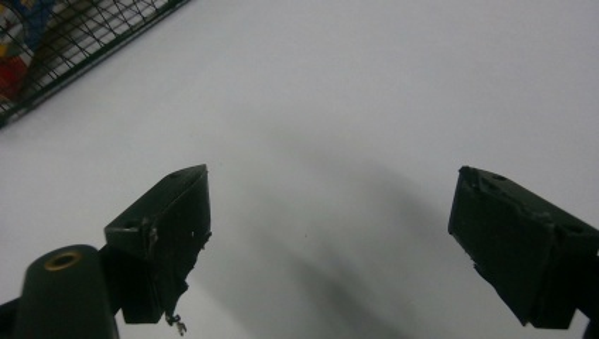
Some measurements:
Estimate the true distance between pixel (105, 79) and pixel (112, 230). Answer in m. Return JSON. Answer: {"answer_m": 0.201}
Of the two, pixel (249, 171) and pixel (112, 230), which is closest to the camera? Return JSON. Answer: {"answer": "pixel (112, 230)"}
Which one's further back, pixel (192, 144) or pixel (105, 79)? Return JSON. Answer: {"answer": "pixel (105, 79)"}
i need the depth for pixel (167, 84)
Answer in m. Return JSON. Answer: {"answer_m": 0.212}
